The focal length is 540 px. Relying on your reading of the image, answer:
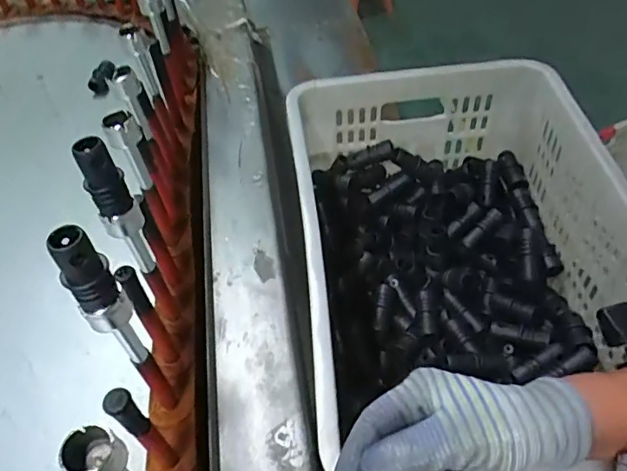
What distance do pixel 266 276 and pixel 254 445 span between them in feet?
0.682

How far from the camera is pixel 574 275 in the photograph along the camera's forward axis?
0.692m

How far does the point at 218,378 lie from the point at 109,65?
2.319 ft

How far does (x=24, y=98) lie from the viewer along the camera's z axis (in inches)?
40.93

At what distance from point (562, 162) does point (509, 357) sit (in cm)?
25.3

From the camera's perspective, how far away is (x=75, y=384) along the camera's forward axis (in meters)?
0.587

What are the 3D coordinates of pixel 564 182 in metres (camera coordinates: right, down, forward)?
(0.327, -0.070, 0.702)

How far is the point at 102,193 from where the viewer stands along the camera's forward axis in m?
0.442

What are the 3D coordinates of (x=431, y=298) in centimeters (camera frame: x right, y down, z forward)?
(17.0, 9.1, 77.6)

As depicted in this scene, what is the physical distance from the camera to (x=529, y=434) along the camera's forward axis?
0.321 meters

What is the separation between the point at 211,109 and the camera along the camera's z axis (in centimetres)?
96.9

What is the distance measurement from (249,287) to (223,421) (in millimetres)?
169

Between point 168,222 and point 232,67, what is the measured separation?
1.603ft

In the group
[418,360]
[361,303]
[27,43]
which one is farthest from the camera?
[27,43]

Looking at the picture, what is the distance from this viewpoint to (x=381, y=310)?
2.368 ft

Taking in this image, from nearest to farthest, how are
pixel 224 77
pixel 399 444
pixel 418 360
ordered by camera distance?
pixel 399 444 → pixel 418 360 → pixel 224 77

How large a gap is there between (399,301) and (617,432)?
438 mm

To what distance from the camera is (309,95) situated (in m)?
0.781

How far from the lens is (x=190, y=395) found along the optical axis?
0.540 metres

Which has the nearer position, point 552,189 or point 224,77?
point 552,189

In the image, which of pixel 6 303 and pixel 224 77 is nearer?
pixel 6 303

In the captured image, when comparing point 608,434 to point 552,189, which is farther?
point 552,189

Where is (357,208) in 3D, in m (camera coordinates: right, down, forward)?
(0.066, -0.040, 0.814)
